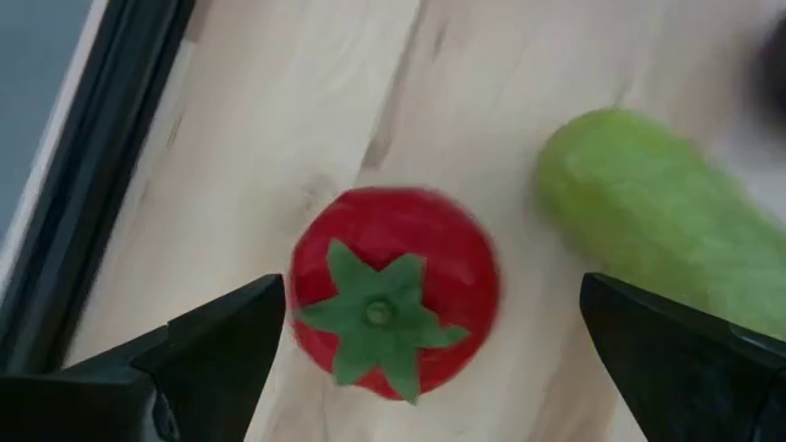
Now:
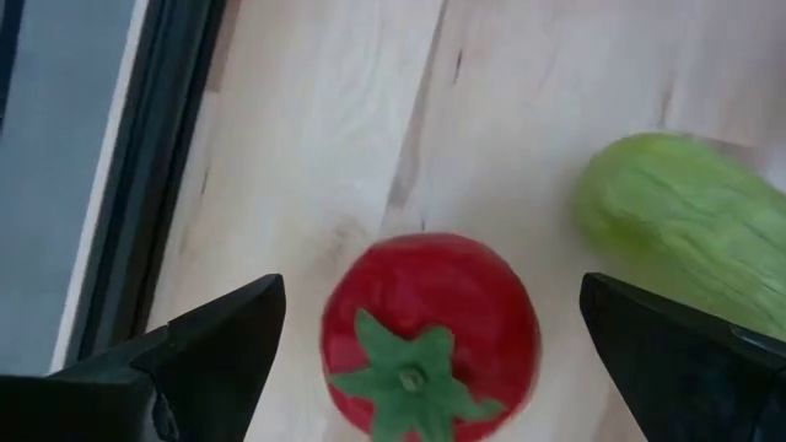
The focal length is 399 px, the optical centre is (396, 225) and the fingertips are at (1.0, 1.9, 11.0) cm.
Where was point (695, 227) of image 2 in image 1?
[645, 190]
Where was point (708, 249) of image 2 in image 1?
[654, 210]
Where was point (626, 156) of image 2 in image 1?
[589, 125]
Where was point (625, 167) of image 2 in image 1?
[588, 135]
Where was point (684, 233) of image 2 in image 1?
[634, 195]
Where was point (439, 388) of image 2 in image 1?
[406, 320]
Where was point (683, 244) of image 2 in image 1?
[632, 205]
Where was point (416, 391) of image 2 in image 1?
[383, 323]
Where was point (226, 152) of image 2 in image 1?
[199, 105]
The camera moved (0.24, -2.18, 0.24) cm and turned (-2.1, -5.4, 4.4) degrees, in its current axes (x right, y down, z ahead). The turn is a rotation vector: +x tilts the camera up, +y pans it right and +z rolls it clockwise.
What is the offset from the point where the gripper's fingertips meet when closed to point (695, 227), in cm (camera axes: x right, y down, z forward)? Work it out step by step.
Match in image 1: (645, 190)
Lens distortion: small
Without the rotation = (645, 190) rotated by (2.1, 5.4, -4.4) degrees = (698, 150)
Parallax in y = 150 - 227 = -77 px
Pixels from centre = 150 - 225 = -75 px
Depth = (focal length * move down - pixels from centre * move ahead) / parallax = (399 * (-2.18) - (-75) * 0.24) / (-77) = (-869.82 - (-18)) / (-77) = -851.82 / (-77) = 11.1 cm
Right of the camera = (x - centre x) * depth / focal length = (695 - 396) * 11.1 / 399 = 8.3 cm
Down from the camera = (y - centre y) * depth / focal length = (227 - 225) * 11.1 / 399 = 0.1 cm
From the fingertips = (right, down, depth) - fingertips = (8.3, 0.1, 11.1) - (1.0, 1.9, 11.0) = (7.3, -1.8, 0.1) cm
Would closing now pinch that exact spot? no
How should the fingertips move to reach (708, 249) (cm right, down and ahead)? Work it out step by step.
Match in image 1: (654, 210)
Lens distortion: small
Without the rotation = (654, 210) rotated by (2.1, 5.4, -4.4) degrees = (709, 171)
Parallax in y = 171 - 249 = -78 px
Pixels from centre = 171 - 225 = -54 px
Depth = (focal length * move down - pixels from centre * move ahead) / parallax = (399 * (-2.18) - (-54) * 0.24) / (-78) = (-869.82 - (-12.96)) / (-78) = -856.86 / (-78) = 11.0 cm
Right of the camera = (x - centre x) * depth / focal length = (708 - 396) * 11.0 / 399 = 8.6 cm
Down from the camera = (y - centre y) * depth / focal length = (249 - 225) * 11.0 / 399 = 0.7 cm
From the fingertips = (right, down, depth) - fingertips = (8.6, 0.7, 11.0) - (1.0, 1.9, 11.0) = (7.6, -1.2, 0.0) cm
Would closing now pinch that exact spot? no
